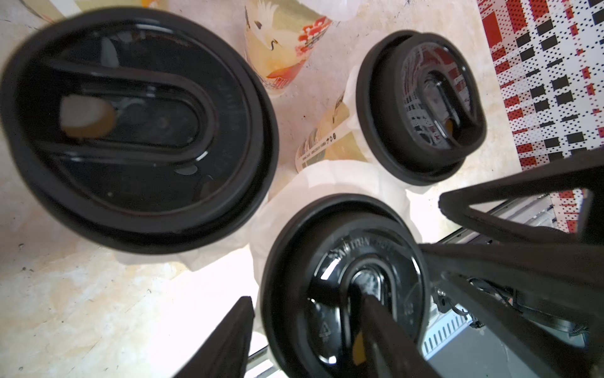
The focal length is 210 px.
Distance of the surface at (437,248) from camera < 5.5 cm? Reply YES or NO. NO
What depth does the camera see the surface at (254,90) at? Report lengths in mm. That's 84 mm.
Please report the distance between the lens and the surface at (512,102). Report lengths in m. It's about 0.514 m away.
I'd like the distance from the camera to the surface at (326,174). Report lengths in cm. Around 11.0 cm.
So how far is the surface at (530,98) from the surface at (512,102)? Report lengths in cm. approx 3.2 cm
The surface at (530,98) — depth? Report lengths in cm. 48.5 cm from the camera.
